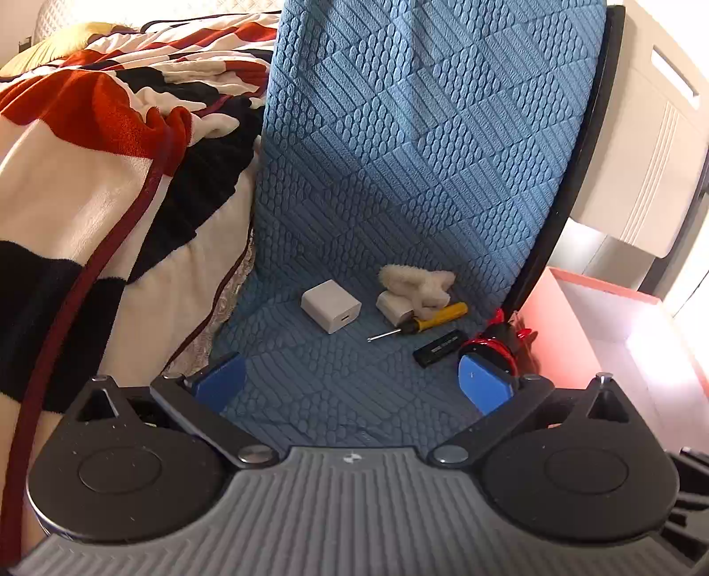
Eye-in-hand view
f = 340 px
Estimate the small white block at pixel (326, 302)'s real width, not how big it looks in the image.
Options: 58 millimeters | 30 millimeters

58 millimeters

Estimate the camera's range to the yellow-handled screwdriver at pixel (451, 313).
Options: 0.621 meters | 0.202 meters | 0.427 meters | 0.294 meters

0.427 meters

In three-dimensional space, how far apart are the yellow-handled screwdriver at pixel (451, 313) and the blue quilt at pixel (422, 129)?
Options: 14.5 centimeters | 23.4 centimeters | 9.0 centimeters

23.4 centimeters

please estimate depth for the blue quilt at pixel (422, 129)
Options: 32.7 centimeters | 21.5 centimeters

32.7 centimeters

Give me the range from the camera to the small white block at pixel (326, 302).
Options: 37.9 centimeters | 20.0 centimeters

37.9 centimeters

